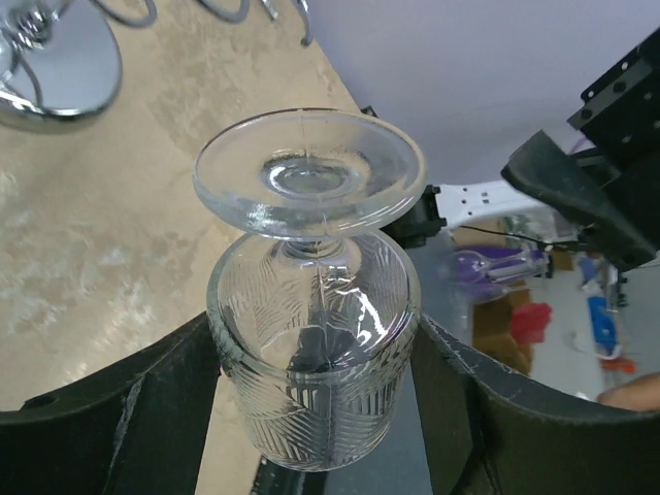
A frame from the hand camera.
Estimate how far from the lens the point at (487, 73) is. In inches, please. 27.9 inches
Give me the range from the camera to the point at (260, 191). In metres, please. 0.088 metres
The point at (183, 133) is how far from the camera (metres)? 0.425 metres
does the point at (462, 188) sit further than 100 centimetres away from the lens no
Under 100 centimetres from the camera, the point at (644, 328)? no
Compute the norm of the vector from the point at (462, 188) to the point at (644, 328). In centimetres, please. 259.3 centimetres
